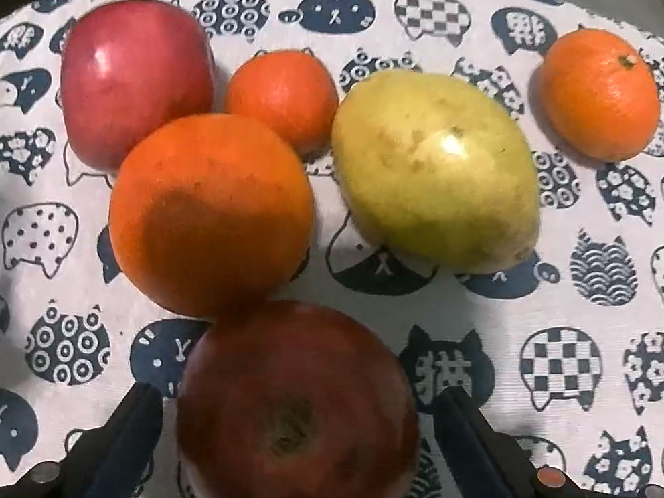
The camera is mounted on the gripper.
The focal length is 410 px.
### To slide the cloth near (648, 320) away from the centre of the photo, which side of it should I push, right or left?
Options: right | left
left

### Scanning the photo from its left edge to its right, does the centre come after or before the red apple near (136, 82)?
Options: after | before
after

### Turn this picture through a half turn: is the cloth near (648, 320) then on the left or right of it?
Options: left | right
left

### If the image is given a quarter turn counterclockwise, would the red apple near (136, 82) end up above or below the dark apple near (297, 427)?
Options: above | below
below

